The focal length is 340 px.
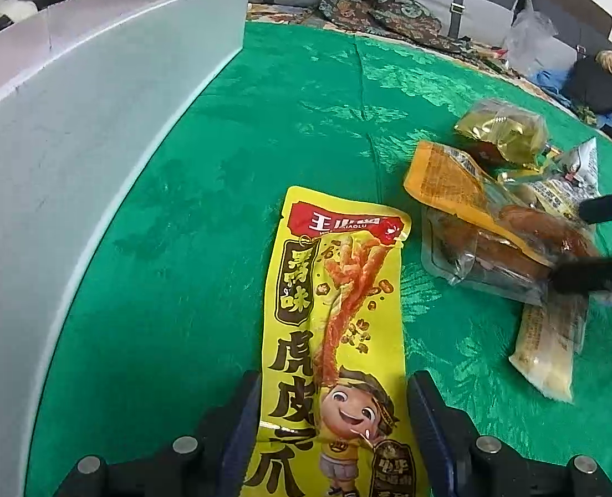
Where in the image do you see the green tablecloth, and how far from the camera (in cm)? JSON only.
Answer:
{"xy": [231, 187], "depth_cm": 19.8}

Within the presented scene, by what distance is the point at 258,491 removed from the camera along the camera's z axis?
0.315ft

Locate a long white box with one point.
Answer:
(26, 187)

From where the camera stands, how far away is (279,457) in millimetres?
104

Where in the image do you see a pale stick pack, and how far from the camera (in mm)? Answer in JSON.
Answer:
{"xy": [550, 343], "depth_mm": 143}

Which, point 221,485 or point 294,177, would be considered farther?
point 294,177

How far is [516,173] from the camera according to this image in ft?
0.78

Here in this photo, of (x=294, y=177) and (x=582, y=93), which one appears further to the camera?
(x=582, y=93)

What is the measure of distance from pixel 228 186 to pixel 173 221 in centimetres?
4.0

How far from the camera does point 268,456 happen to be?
104 mm

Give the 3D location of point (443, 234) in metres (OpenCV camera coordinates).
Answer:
(0.075, -0.009, 0.179)

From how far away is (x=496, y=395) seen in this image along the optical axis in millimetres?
131

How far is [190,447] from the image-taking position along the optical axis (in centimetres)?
6.9

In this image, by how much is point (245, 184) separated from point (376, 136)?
0.12m

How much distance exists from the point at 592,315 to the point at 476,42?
124.3cm

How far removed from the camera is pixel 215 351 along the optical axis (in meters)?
0.13

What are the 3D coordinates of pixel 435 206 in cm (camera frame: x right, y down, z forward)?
(6.7, -2.3, 17.0)

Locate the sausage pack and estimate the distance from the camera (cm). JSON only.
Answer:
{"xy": [497, 238], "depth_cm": 16.4}

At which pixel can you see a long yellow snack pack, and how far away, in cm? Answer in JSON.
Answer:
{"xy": [336, 354], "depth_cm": 12.8}

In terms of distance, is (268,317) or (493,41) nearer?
(268,317)

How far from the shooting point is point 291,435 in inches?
4.30

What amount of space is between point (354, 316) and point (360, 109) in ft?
0.72
